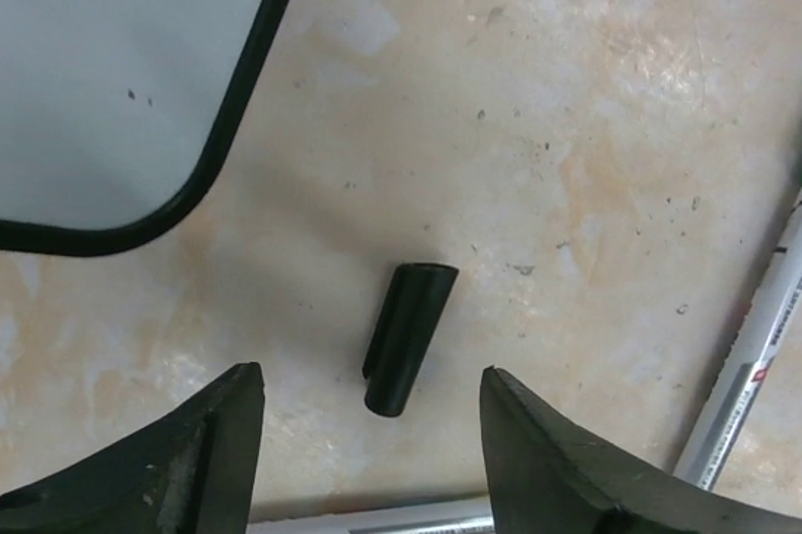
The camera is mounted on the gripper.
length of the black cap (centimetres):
4.1
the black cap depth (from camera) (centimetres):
15.9
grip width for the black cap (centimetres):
1.4
